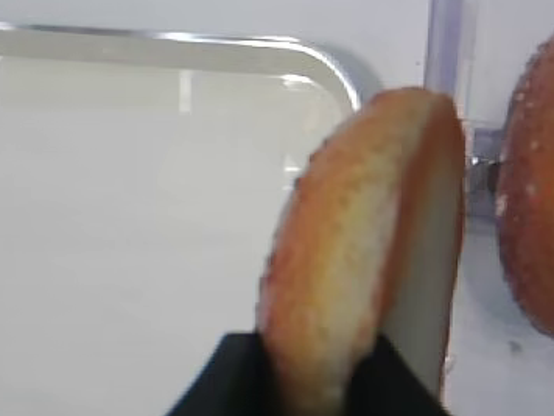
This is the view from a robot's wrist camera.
Please report the distance between the lens and the surface at (108, 86).
12.2 inches
What's the camera's distance to the surface at (181, 405)?
3.7 inches
Is the camera more than 7 inches away from the surface at (276, 179)? Answer yes or no.
Yes
How far into the scene is the surface at (21, 197), counting from the camera?
12.8 inches
Depth of the surface at (105, 38) from the viewer?
11.3 inches
Estimate depth: the surface at (316, 404).
4.2 inches
How far off is the surface at (537, 97) from whoever took this picture?
8.1 inches
If I drew a straight line from the surface at (276, 179) to the surface at (21, 197), how long would it be?
4.3 inches
